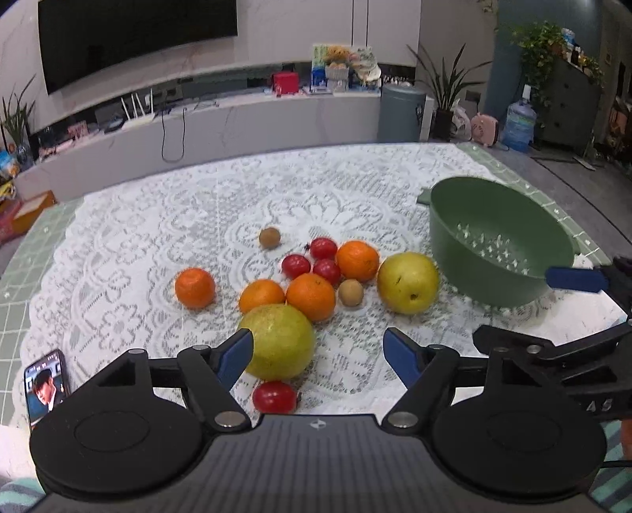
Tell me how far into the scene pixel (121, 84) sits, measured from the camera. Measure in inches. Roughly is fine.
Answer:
48
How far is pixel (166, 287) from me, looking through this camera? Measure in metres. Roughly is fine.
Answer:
0.32
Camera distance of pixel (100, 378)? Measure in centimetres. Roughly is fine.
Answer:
7
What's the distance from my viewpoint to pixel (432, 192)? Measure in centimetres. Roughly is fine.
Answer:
32
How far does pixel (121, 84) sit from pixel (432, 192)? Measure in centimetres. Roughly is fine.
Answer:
185
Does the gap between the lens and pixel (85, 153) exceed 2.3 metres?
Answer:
No
